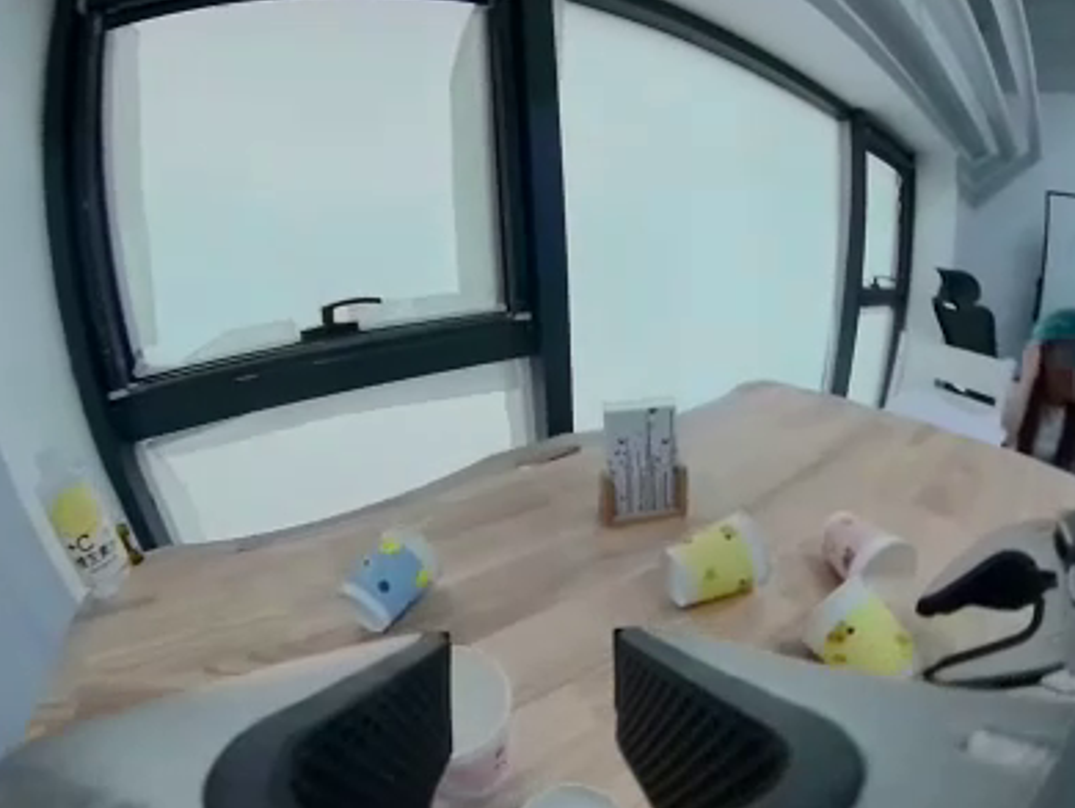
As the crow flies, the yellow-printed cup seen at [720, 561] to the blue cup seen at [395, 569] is 11.2 inches.
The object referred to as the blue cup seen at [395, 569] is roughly 3.4 inches long.
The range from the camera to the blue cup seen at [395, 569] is 13.7 inches.
